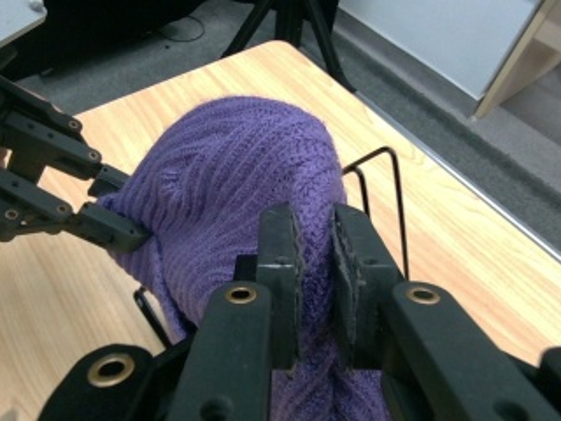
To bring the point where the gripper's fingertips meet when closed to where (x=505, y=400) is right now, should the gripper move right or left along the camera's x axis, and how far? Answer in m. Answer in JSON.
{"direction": "right", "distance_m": 0.020}

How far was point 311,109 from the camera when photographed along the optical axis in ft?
1.61

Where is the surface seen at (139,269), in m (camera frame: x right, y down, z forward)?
(-0.083, 0.035, 0.223)

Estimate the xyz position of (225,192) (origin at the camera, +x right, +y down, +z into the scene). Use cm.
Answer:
(-2.1, -0.7, 14.7)

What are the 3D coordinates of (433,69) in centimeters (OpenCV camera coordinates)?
(56.4, -51.9, 140.0)

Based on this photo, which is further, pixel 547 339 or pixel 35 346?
pixel 547 339

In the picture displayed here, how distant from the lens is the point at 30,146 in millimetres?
209

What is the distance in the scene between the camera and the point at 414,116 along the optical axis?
135.6cm

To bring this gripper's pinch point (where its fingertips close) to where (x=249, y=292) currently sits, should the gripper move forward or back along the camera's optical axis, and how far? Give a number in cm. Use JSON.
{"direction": "back", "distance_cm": 4.2}

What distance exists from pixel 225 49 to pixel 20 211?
1.52 m

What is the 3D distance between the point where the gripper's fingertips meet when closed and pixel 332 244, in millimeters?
13

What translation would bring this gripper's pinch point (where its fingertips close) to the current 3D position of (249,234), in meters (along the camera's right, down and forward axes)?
(-0.019, 0.000, 0.021)

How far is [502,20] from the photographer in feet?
3.74

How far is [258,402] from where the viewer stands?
4.8cm

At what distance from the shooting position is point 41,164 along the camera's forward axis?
0.22 m

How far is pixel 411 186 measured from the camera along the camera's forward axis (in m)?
0.43

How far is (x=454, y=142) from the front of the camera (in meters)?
1.29

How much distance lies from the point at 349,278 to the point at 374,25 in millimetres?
1665

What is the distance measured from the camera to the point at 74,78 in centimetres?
138.4

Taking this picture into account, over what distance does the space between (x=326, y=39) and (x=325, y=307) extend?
1.40m

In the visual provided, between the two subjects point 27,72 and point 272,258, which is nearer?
point 272,258

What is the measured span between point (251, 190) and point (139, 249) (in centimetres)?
11.0

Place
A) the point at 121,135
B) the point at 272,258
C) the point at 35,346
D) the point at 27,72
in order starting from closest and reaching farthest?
1. the point at 272,258
2. the point at 35,346
3. the point at 121,135
4. the point at 27,72

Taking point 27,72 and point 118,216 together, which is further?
point 27,72

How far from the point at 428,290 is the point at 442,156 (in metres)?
1.30

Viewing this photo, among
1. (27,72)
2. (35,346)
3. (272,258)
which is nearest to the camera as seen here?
(272,258)

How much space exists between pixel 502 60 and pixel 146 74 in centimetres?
122.8
